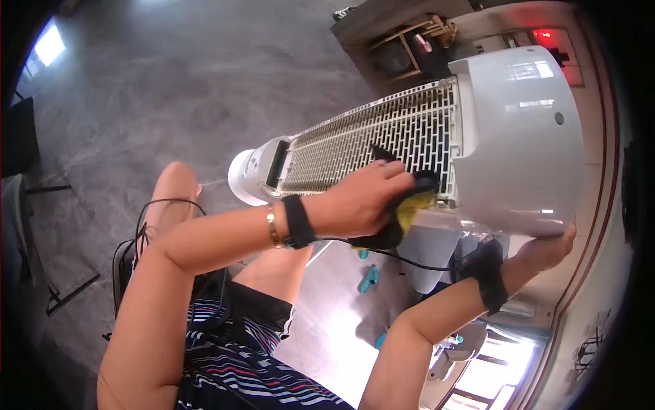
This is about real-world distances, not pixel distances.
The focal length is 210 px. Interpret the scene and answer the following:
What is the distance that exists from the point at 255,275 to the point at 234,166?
1.928ft

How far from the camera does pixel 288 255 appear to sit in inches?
20.76

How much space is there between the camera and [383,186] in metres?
0.218

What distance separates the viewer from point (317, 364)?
3.851 feet

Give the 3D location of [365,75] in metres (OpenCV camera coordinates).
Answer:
(0.351, -0.895, 1.342)

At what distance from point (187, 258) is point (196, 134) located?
0.808 meters

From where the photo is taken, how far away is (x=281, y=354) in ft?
3.591

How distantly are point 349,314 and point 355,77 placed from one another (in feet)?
5.617

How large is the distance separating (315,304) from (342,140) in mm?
1117

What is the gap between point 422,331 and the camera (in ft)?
0.803

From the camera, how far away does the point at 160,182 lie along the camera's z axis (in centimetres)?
39.1

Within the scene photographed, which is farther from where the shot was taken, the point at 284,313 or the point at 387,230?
the point at 284,313

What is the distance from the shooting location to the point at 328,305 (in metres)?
1.251

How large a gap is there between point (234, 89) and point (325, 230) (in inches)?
37.76

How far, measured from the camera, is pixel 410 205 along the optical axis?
0.721ft

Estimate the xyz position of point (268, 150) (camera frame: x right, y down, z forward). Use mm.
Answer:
(-149, -135, 608)

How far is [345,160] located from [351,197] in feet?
0.585

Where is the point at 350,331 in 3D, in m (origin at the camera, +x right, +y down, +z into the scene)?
(0.249, 1.038, 1.361)

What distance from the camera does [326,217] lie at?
22.6 cm
